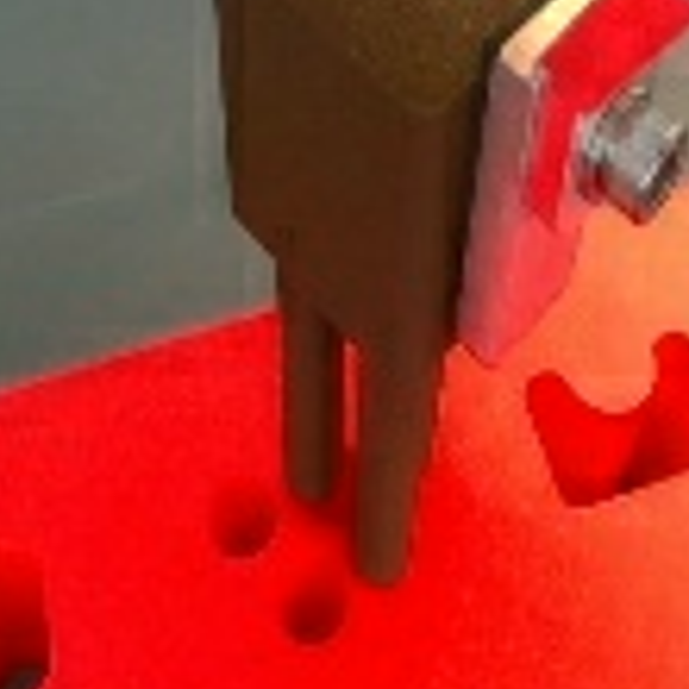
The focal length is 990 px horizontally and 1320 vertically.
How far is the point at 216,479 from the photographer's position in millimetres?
206

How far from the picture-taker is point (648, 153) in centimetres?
10.4

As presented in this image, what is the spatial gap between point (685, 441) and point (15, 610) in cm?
15.5

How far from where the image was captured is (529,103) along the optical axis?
102 mm

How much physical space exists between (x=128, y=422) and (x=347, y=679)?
6.4cm

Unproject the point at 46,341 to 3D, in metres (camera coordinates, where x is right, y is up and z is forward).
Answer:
(-0.086, 0.001, 0.283)

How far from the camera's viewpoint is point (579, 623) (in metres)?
0.19

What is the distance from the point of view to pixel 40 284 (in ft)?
0.96

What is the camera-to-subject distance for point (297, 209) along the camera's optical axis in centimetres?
13.2

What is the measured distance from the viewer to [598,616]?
0.631 feet

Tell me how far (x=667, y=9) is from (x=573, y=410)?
0.12m

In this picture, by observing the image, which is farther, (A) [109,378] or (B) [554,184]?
(A) [109,378]

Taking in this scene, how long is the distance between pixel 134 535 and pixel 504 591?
0.246 feet

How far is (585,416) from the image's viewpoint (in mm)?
217

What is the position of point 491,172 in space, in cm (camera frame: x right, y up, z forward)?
(1.7, 1.5, 11.2)

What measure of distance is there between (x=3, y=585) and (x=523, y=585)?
0.356 ft

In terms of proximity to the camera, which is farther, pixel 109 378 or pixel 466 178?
pixel 109 378

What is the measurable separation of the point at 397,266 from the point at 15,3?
27.4 cm

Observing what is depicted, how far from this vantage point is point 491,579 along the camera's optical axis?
195 millimetres

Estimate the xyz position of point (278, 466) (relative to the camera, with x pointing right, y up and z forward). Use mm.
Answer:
(-14, -19, 207)
